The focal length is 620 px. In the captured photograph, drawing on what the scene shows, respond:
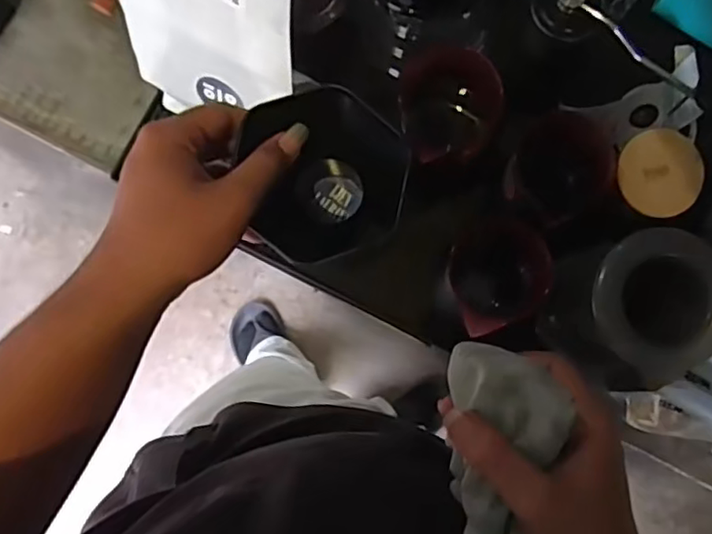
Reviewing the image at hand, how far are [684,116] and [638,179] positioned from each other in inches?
5.58

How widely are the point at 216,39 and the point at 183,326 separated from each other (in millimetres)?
1024

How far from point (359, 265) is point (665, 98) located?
0.295 m

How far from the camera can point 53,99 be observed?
59.8 centimetres

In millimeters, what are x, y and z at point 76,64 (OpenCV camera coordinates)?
(-232, -172, 602)

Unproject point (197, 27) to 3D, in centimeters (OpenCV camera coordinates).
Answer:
(-10.2, -16.1, 46.0)

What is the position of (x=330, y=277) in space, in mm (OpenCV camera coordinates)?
(-18, 10, 530)

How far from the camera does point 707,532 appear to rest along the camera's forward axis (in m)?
1.248

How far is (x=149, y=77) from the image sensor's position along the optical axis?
54.2 cm

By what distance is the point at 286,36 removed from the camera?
42.5cm

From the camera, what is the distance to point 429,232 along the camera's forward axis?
53.6 centimetres

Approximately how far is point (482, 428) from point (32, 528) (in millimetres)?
250

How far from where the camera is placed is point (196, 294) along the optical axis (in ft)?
4.644

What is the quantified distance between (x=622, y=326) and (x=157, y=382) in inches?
48.64

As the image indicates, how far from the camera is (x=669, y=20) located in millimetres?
530

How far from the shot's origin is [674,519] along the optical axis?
1.253 m

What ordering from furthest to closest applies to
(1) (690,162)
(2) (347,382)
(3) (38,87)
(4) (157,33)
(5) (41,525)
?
(2) (347,382), (3) (38,87), (4) (157,33), (1) (690,162), (5) (41,525)

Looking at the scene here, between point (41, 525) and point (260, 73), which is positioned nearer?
point (41, 525)

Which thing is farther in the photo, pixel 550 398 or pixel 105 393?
pixel 105 393

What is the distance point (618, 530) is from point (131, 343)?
0.935 ft

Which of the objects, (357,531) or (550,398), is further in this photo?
(357,531)

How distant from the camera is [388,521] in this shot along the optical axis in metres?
0.450

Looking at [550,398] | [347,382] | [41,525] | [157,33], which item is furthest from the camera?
[347,382]
